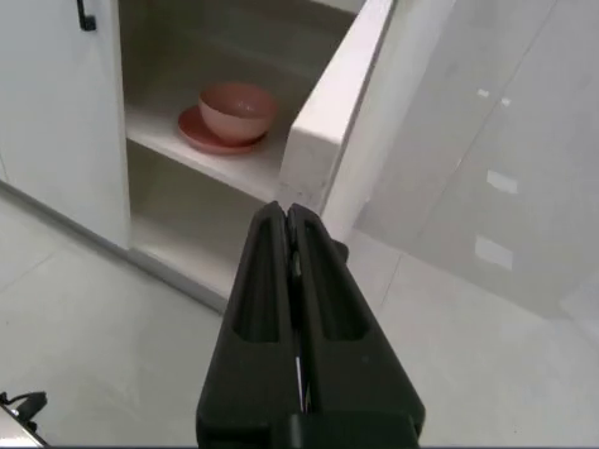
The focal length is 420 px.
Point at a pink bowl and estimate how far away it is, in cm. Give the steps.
Location: (231, 124)
Edges: (201, 113), (274, 113)
Span in pixels = 274 - 201 = 73 px
Physical span ≈ 13.1 cm
Distance = focal length · physical span / span in pixels = 420 · 13.1 / 73 = 75.4 cm
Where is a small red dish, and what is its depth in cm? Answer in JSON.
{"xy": [196, 132], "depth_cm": 74.8}
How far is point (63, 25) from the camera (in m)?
0.653
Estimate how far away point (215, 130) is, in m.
0.738
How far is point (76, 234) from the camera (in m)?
1.066
